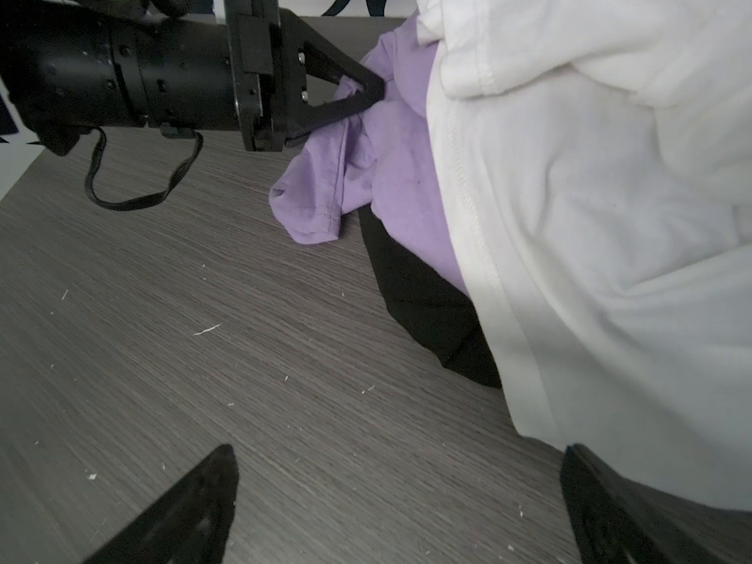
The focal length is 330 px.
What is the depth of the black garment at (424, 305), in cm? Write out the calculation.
Real size ≈ 3.6 cm
Edges: (404, 328), (447, 281)
Size in pixels = sqrt((447 - 404)^2 + (328 - 281)^2) = 64 px
Depth = focal length * real size / size in pixels = 330 * 3.6 / 64 = 18.6 cm
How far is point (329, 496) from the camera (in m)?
0.184
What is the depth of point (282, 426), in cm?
20.8
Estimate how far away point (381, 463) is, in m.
0.183
